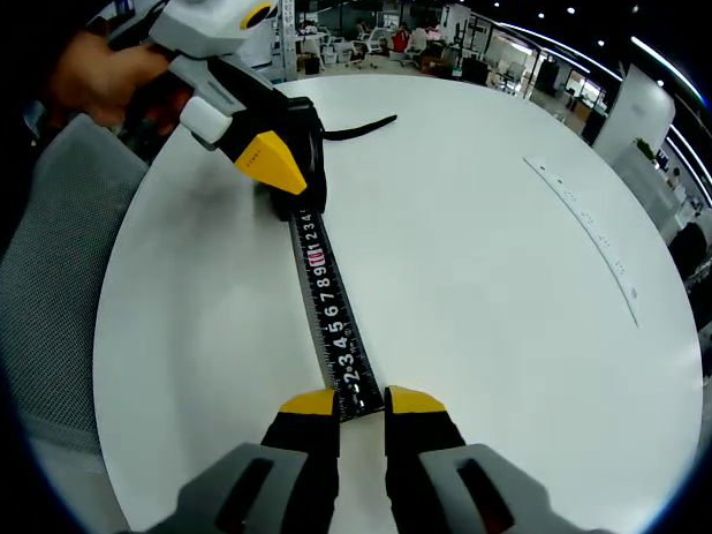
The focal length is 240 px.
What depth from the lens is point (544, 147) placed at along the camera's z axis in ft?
1.096

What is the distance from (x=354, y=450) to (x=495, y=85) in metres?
5.591

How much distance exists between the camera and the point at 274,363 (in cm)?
13.1

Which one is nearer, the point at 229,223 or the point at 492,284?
the point at 492,284

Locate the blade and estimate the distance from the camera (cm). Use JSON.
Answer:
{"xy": [328, 306], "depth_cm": 13.6}

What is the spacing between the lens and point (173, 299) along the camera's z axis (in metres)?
0.149

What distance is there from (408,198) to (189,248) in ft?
0.654

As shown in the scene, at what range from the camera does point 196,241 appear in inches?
7.07

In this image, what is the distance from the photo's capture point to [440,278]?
0.165 m

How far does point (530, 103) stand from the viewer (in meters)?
0.597

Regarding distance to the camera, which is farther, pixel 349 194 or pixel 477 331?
pixel 349 194

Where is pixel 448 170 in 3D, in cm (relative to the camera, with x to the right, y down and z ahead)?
(10.1, -10.8, 23.9)

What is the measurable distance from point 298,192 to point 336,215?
4.9 centimetres

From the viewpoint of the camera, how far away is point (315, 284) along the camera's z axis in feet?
0.476

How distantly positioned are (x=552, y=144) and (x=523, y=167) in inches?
9.92

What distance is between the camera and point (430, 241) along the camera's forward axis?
182 mm

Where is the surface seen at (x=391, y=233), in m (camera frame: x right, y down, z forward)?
(0.027, -0.026, 0.186)
